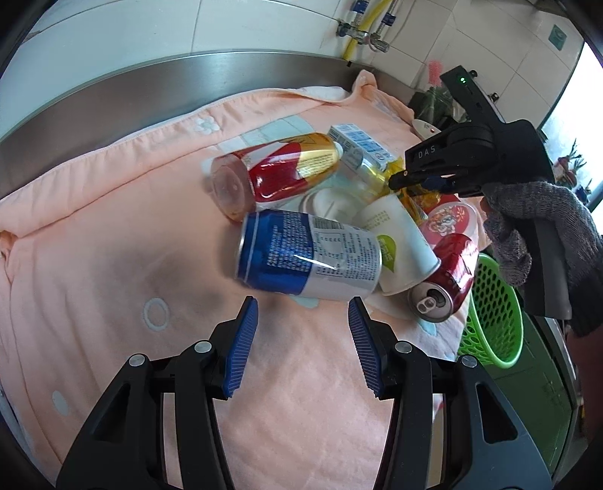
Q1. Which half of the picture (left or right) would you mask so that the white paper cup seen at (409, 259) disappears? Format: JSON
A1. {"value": "right"}

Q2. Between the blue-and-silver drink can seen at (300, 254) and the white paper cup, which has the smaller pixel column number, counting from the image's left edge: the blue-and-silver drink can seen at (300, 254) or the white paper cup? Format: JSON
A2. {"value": "the blue-and-silver drink can"}

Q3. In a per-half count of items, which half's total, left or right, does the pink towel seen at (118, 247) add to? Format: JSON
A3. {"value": "left"}

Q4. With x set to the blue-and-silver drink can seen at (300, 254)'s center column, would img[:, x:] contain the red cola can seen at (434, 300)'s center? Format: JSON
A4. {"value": "yes"}

